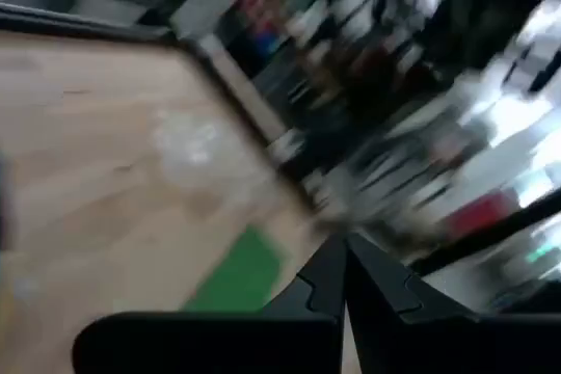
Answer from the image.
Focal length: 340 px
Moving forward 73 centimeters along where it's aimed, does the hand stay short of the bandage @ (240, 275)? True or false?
False.
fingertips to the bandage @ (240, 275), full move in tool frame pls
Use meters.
0.114 meters to the left, 0.213 meters down, 0.299 meters forward.
